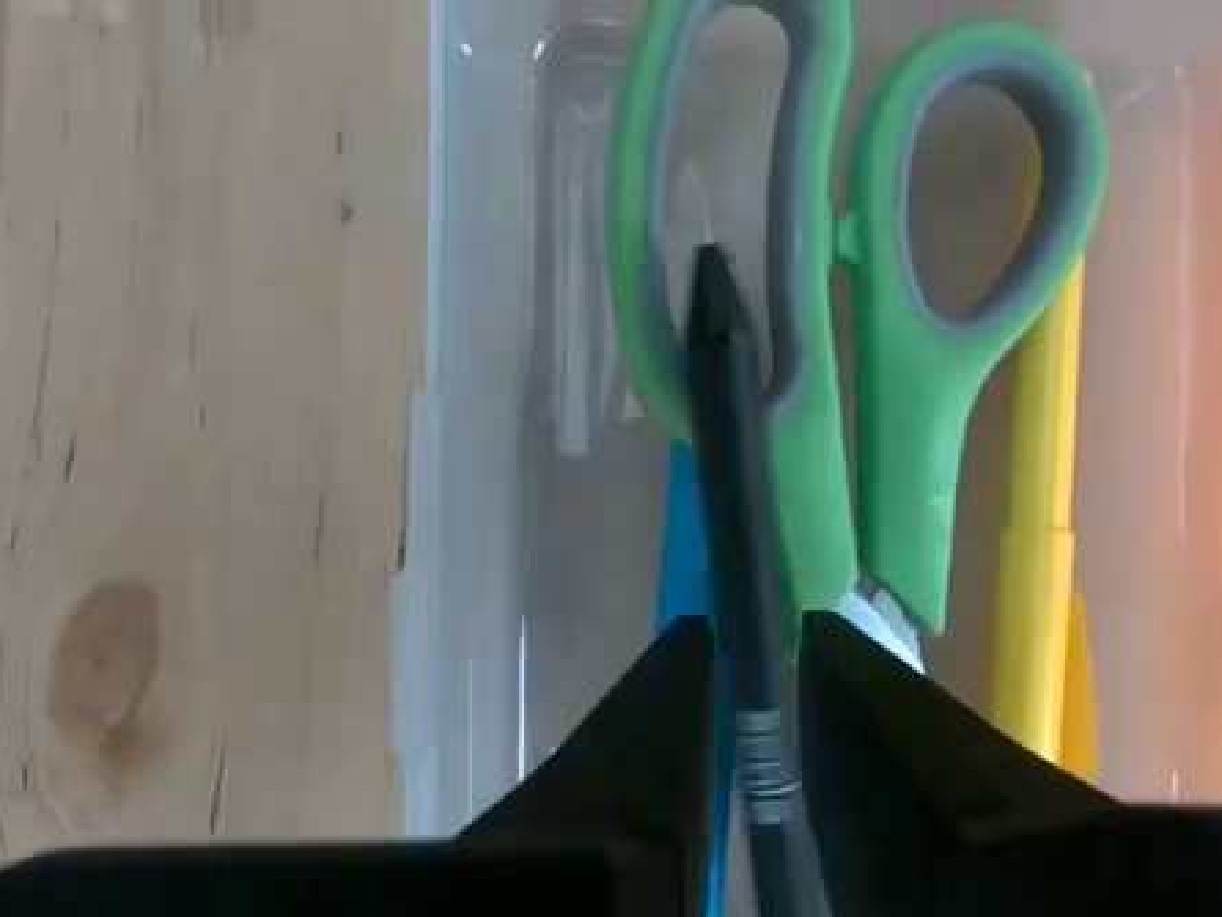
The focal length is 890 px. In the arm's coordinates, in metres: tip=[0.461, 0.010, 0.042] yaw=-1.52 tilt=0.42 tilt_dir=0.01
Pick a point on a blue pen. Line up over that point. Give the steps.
Blue pen: at (690, 550)
Going straight down, the gripper lands at: (750, 645)
Offset right in the image ≈ -0.007 m
Offset up in the image ≈ 0.011 m
Image right, in the arm's axes = (cos(yaw), sin(yaw)) = (cos(-1.52), sin(-1.52)) = (0.051, -0.999)
Image up, in the arm's axes = (-sin(yaw), cos(yaw)) = (0.999, 0.051)
Move = offset right × image right + offset up × image up = -0.007 × (0.051, -0.999) + 0.011 × (0.999, 0.051) = (0.011, 0.008) m
Target = tip + move = (0.461, 0.010) + (0.011, 0.008) = (0.472, 0.018) m
Length of the move = √(0.011² + 0.008²) = 0.014 m
Lined up to begin with (within 0.02 m)? 0.014 < 0.02, so yes
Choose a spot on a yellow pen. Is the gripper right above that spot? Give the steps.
Yellow pen: at (1033, 550)
Going straight down, the gripper lands at: (750, 645)
Offset right in the image ≈ 0.047 m
Offset up in the image ≈ 0.012 m
Image right, in the arm's axes = (cos(yaw), sin(yaw)) = (cos(-1.52), sin(-1.52)) = (0.051, -0.999)
Image up, in the arm's axes = (-sin(yaw), cos(yaw)) = (0.999, 0.051)
Move = offset right × image right + offset up × image up = 0.047 × (0.051, -0.999) + 0.012 × (0.999, 0.051) = (0.014, -0.046) m
Target = tip + move = (0.461, 0.010) + (0.014, -0.046) = (0.475, -0.036) m
Length of the move = √(0.014² + (-0.046)²) = 0.048 m
Lined up (within 0.02 m)? 0.048 ≥ 0.02, so no
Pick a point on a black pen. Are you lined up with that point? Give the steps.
Black pen: at (729, 470)
Going straight down, the gripper lands at: (750, 645)
Offset right in the image ≈ -0.003 m
Offset up in the image ≈ 0.021 m
Image right, in the arm's axes = (cos(yaw), sin(yaw)) = (cos(-1.52), sin(-1.52)) = (0.051, -0.999)
Image up, in the arm's axes = (-sin(yaw), cos(yaw)) = (0.999, 0.051)
Move = offset right × image right + offset up × image up = -0.003 × (0.051, -0.999) + 0.021 × (0.999, 0.051) = (0.021, 0.004) m
Target = tip + move = (0.461, 0.010) + (0.021, 0.004) = (0.482, 0.014) m
Length of the move = √(0.021² + 0.004²) = 0.021 m
Lined up (within 0.02 m)? 0.021 ≥ 0.02, so no
